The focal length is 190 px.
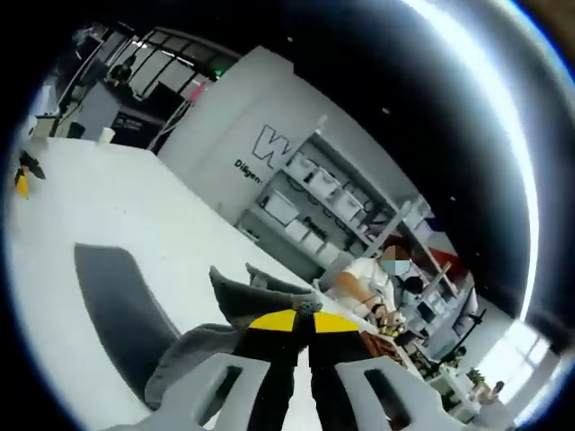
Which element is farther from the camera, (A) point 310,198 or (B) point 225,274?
(A) point 310,198

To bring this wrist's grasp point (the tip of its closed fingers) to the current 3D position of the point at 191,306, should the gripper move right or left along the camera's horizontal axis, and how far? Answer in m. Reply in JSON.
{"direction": "left", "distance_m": 0.267}

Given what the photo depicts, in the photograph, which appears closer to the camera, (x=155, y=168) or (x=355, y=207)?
(x=155, y=168)

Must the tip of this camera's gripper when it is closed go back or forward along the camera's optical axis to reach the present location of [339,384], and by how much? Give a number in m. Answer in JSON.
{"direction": "back", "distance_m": 0.077}

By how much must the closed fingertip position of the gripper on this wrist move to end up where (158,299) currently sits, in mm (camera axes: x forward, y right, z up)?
(185, -317, -113)

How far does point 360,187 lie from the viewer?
264.3 centimetres

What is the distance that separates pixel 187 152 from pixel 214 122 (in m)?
0.57

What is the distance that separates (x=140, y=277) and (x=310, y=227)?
100.74 inches

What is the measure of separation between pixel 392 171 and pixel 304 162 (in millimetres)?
1588

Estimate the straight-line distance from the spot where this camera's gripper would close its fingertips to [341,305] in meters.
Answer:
1.21

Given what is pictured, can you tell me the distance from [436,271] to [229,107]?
14.028 feet

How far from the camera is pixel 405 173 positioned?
284.3 cm

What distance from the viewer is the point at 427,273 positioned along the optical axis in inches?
119.17

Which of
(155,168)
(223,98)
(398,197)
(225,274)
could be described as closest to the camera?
(225,274)

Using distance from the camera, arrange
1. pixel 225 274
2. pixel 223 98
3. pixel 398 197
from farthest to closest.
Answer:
pixel 398 197 → pixel 223 98 → pixel 225 274

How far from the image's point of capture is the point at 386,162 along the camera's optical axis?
2.72 metres

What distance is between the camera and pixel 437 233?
3.11 m

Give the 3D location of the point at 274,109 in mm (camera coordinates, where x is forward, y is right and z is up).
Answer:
(2384, -329, 1657)

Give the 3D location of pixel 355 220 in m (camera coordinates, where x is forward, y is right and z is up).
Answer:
(2.825, 0.891, 0.046)

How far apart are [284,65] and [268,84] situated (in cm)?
43.9

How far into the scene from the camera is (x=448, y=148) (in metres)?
1.67

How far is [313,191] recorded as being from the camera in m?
2.04

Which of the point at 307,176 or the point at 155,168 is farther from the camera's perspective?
the point at 307,176

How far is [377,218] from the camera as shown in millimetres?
2851

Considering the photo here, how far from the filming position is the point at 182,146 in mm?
2224

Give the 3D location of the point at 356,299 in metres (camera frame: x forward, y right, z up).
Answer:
(1.201, 0.409, -0.528)

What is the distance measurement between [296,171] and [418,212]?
5.868 ft
